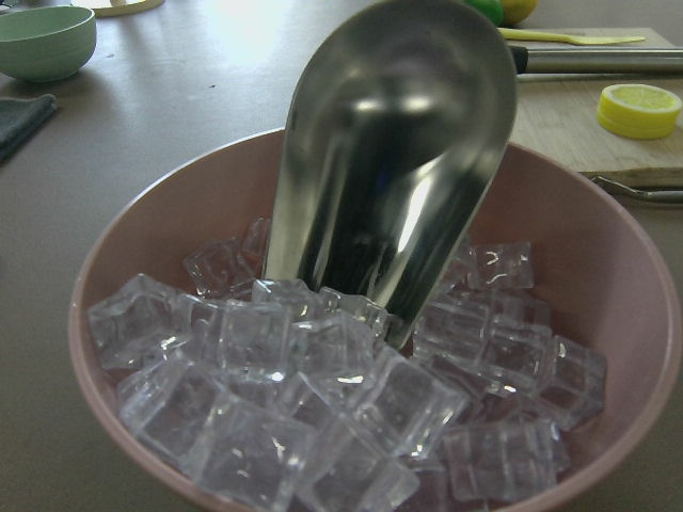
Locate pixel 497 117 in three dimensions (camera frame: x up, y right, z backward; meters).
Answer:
(0.050, 0.056, -0.177)

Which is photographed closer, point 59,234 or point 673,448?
point 673,448

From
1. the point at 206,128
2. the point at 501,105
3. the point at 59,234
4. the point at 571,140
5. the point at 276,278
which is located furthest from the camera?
the point at 206,128

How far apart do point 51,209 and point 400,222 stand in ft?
1.01

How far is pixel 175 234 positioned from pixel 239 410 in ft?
0.36

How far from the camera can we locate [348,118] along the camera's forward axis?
0.19m

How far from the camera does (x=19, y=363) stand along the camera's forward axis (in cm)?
26.6

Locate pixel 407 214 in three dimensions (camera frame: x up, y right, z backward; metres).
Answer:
(0.016, 0.024, -0.185)

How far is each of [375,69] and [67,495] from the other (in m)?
0.22

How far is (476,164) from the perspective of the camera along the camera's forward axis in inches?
7.02

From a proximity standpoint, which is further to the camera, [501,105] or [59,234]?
[59,234]

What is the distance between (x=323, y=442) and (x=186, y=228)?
13.2cm

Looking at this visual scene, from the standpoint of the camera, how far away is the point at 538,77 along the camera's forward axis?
0.49 meters

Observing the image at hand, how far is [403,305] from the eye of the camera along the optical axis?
0.19 metres

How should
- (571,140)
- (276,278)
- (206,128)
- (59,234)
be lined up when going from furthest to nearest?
(206,128) > (571,140) > (59,234) > (276,278)

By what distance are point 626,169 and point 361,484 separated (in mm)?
331

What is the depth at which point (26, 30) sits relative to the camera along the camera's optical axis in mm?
586

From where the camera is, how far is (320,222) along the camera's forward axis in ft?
0.64

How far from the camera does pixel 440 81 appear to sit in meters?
0.18

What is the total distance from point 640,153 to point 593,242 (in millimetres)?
220

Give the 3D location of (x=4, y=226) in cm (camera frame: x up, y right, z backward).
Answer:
(2.4, -24.6, -36.0)

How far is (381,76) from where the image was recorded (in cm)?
18.5

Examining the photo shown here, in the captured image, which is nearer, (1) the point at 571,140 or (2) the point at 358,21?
(2) the point at 358,21
